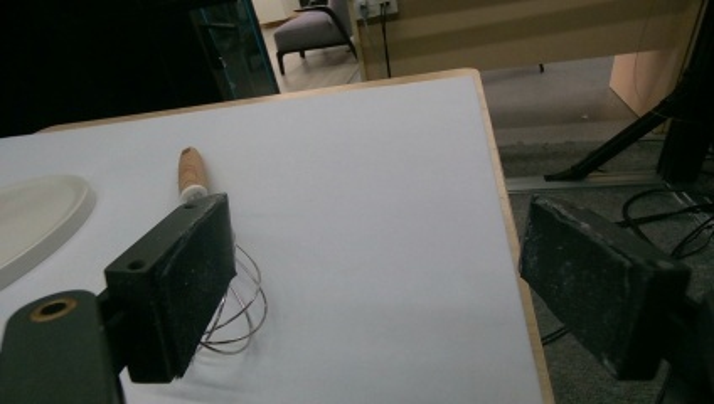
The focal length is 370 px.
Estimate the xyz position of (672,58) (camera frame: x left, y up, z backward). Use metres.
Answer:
(-1.134, 0.515, -1.304)

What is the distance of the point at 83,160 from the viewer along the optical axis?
1.442 ft

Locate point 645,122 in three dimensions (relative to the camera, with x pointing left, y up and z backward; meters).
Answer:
(-0.917, 0.252, -1.149)

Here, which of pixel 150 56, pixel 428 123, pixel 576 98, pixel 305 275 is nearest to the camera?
pixel 305 275

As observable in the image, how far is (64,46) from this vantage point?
1.309 m

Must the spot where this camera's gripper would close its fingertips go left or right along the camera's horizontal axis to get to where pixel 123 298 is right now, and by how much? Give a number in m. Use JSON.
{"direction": "left", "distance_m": 0.051}

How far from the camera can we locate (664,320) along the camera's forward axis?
64mm

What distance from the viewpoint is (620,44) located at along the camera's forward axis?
4.382 ft

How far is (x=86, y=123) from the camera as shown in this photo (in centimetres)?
66.3

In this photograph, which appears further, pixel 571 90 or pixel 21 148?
pixel 571 90

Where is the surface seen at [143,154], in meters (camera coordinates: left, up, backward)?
(0.242, 0.054, -0.415)

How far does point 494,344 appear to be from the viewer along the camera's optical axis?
145mm

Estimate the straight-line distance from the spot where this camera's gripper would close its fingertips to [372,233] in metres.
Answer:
0.104

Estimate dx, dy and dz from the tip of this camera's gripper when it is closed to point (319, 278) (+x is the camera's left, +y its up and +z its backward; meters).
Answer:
(0.028, -0.034, -0.081)

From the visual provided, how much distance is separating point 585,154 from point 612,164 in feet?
0.408

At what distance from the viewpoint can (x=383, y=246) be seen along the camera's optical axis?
0.204 m

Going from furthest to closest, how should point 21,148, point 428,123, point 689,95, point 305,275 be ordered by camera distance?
1. point 689,95
2. point 21,148
3. point 428,123
4. point 305,275

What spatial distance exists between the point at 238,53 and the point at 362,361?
6.400ft

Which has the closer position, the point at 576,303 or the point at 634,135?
the point at 576,303

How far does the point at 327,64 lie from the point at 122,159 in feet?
10.977

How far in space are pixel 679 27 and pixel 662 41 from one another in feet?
0.176

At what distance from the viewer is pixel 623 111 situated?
1628 mm

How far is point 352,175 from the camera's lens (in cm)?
27.3

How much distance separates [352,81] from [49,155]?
2.591 meters

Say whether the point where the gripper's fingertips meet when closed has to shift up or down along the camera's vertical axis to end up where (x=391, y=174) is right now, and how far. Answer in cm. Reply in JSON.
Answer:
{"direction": "up", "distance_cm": 2.6}

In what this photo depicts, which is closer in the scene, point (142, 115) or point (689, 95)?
point (142, 115)

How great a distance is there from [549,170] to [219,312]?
1.477 meters
